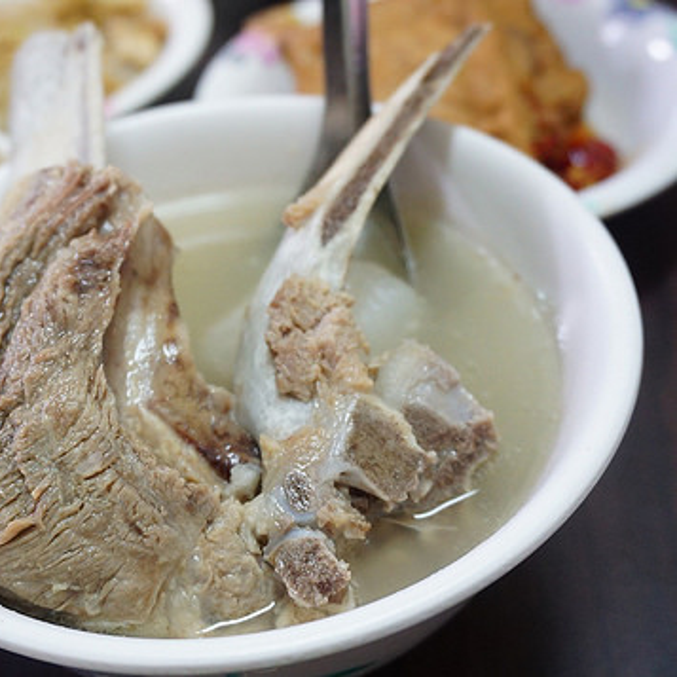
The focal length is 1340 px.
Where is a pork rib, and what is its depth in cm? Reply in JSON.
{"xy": [332, 363], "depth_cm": 21.7}
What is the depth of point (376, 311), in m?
0.250
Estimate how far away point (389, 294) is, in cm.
25.4
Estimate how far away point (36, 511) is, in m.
0.198
